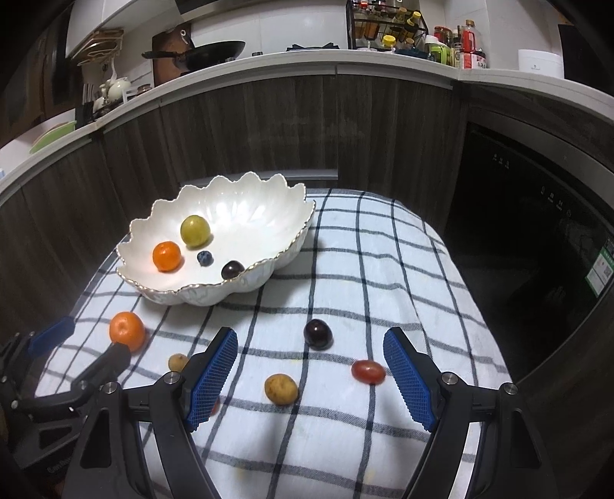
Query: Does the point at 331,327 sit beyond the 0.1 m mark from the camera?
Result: yes
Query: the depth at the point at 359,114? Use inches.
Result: 22.6 in
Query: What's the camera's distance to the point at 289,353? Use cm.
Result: 20.9 cm
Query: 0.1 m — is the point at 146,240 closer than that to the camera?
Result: no
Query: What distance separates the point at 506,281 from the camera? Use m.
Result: 0.580 m
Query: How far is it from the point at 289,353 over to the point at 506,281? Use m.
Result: 0.765 m
